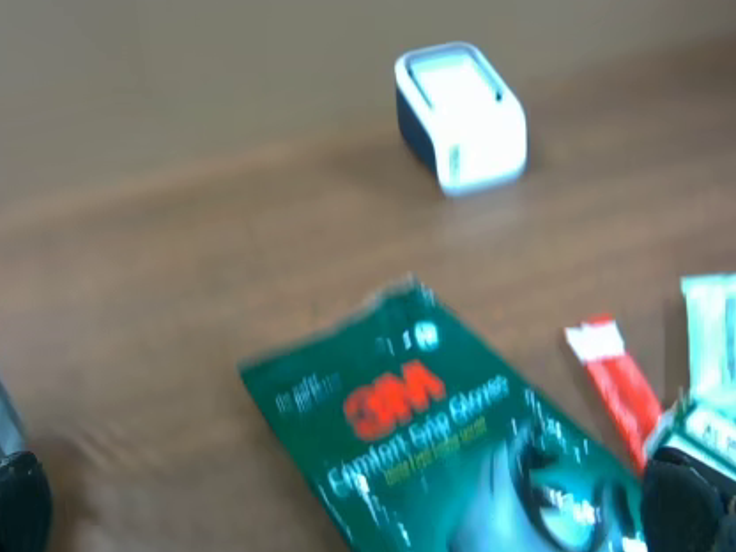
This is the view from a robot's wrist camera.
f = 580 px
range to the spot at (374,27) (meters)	0.61
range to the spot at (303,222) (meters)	0.51
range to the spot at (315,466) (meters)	0.30
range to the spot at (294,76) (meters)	0.62
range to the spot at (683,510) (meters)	0.08
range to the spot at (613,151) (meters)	0.55
